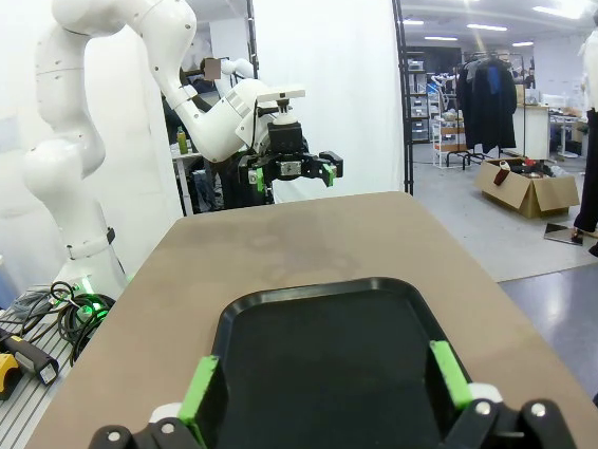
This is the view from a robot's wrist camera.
How much distance separates the camera from the spot at (505,72)?

~3.64 meters

Does the spot at (350,108) lie farther from the camera than the spot at (11,94)? Write 1 for yes and 0 for no.

1

camera distance: the spot at (429,285) less than the spot at (473,243)? Write 1 for yes and 0 for no.

1

How far away does the spot at (329,33) sit from the point where this was shot?

~2.13 meters

How distant is the spot at (505,72) from the spot at (322,125)?

~2.74 meters

What's the distance to the spot at (322,125) from the camera position?

~2.34 meters

